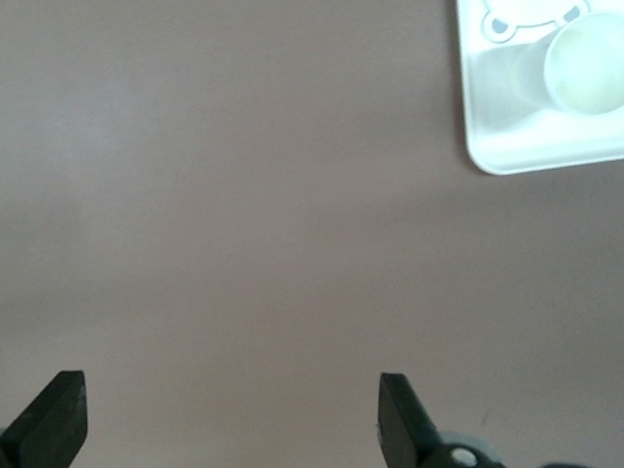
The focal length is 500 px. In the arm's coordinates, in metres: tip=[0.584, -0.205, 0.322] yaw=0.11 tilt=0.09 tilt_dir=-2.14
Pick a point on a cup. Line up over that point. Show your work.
Cup: at (591, 64)
Going straight down, the gripper lands at: (271, 223)
Offset right in the image ≈ 0.274 m
Offset up in the image ≈ 0.138 m
Image right, in the arm's axes = (cos(yaw), sin(yaw)) = (cos(0.11), sin(0.11)) = (0.994, 0.110)
Image up, in the arm's axes = (-sin(yaw), cos(yaw)) = (-0.110, 0.994)
Move = offset right × image right + offset up × image up = 0.274 × (0.994, 0.110) + 0.138 × (-0.110, 0.994) = (0.257, 0.167) m
Goal = tip + move = (0.584, -0.205) + (0.257, 0.167) = (0.841, -0.038) m
Length of the move = √(0.257² + 0.167²) = 0.306 m
Lined up to begin with (within 0.02 m)? 0.306 ≥ 0.02, so no
